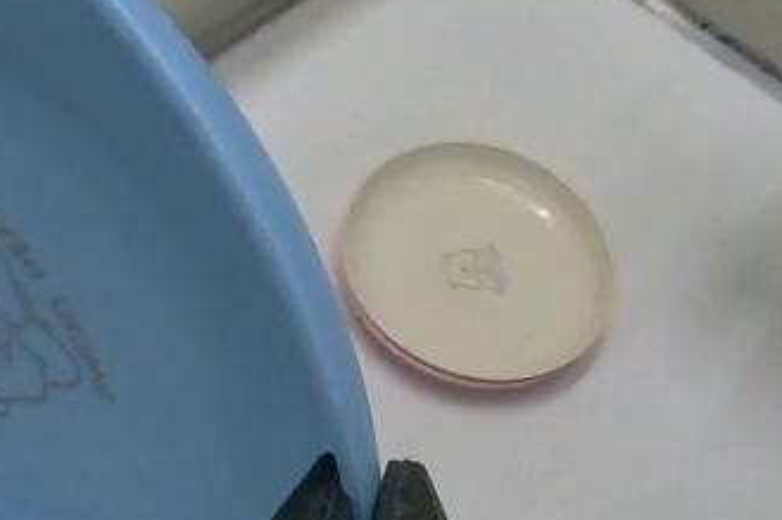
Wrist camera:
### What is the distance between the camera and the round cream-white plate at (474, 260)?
27.2 inches.

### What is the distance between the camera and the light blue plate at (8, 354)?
7.5 inches.

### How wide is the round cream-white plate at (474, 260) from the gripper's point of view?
8.0 inches.

